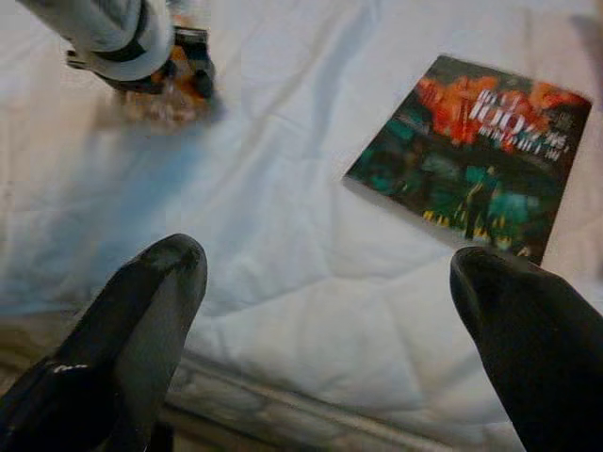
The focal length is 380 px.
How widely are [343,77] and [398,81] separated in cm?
5.2

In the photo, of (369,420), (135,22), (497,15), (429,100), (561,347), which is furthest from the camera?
(497,15)

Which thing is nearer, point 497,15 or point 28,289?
point 28,289

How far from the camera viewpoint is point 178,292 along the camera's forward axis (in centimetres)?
8.1

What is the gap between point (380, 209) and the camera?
10.90 inches

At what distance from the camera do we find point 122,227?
27.7cm

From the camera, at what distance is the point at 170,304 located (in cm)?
7.6

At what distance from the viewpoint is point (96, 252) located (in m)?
0.273

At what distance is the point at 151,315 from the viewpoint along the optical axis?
67 millimetres

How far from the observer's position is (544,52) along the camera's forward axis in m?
0.403

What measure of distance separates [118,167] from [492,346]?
0.960 ft

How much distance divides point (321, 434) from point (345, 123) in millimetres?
260

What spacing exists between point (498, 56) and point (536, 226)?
22.4 centimetres

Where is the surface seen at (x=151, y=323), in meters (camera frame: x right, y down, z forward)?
(-0.026, 0.018, 0.067)

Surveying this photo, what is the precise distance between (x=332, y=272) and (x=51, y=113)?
0.274 m

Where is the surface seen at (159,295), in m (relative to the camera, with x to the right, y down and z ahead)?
(-0.026, 0.013, 0.070)

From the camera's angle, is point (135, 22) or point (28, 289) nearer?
point (135, 22)

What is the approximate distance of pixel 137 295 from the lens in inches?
2.66

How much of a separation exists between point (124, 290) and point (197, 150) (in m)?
0.255

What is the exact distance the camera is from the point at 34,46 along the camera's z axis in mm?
375

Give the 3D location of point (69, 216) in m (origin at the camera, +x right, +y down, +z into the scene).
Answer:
(-0.171, -0.005, 0.280)

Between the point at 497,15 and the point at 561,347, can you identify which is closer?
the point at 561,347

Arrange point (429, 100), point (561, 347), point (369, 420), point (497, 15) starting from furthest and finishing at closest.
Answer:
1. point (497, 15)
2. point (429, 100)
3. point (369, 420)
4. point (561, 347)
